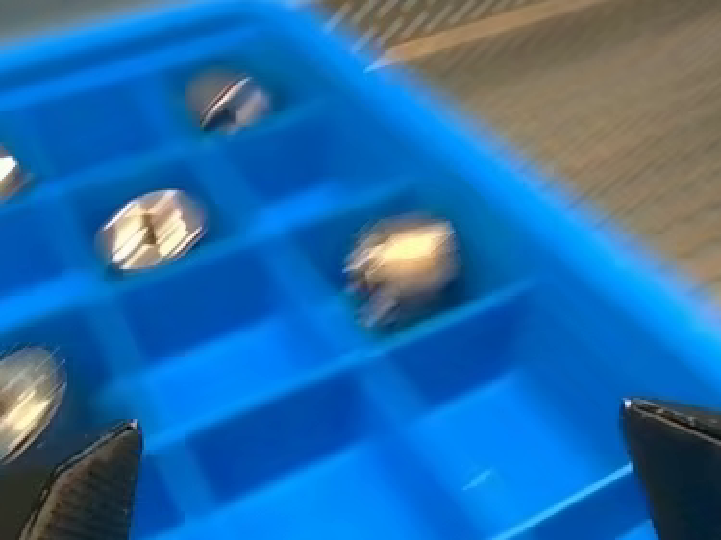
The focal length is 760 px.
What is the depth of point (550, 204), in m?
0.20
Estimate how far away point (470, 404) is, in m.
0.23
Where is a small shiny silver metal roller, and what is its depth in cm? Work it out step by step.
Pixel: (404, 260)
Edges: (351, 285), (457, 249)
Span in the image = sqrt((457 - 351)^2 + (285 - 249)^2) = 112 px
True span: about 3.3 cm
Distance from the camera = focal length * true span / span in the image = 760 * 3.3 / 112 = 22.4 cm
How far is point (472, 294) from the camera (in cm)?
23.2
